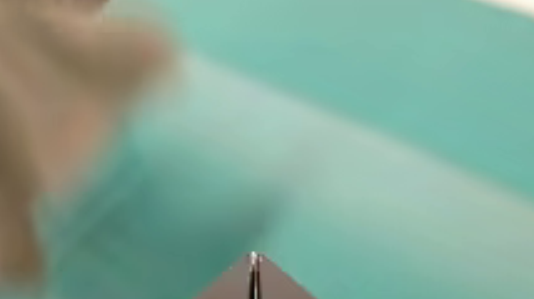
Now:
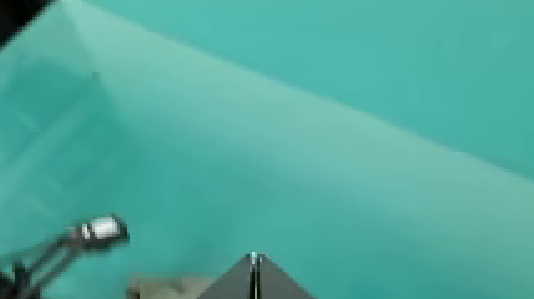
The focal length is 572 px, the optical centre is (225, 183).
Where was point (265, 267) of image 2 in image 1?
on the gripper
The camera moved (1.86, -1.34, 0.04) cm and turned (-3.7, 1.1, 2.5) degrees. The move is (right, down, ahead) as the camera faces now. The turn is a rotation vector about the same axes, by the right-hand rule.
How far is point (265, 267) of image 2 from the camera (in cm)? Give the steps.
Same point in image 1: it moves with the camera, so can't triangulate
Depth by eye ≈ 15.7 cm
